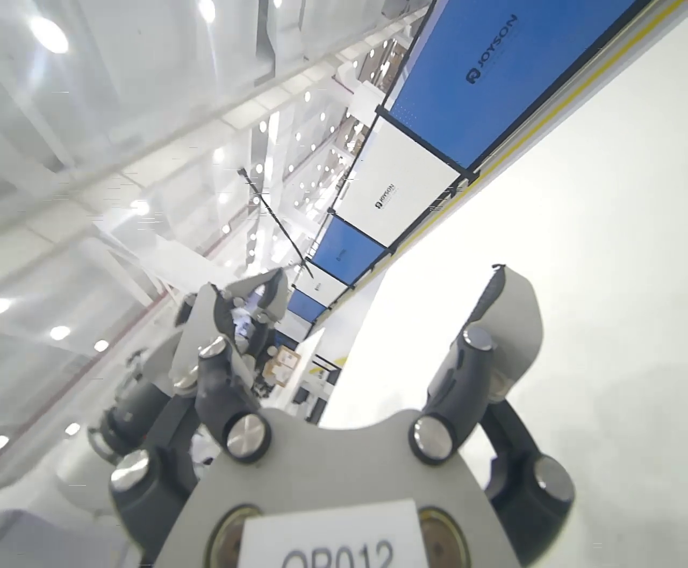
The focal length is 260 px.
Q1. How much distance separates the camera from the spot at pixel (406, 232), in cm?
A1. 306 centimeters.

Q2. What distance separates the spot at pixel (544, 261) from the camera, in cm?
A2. 23 centimeters.

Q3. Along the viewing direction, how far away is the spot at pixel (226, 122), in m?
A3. 6.54 meters.

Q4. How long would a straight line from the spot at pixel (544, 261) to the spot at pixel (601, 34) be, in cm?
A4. 227 centimeters.

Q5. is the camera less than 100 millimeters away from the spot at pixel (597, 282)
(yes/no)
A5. No.

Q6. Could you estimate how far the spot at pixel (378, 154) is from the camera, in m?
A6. 2.47 meters.

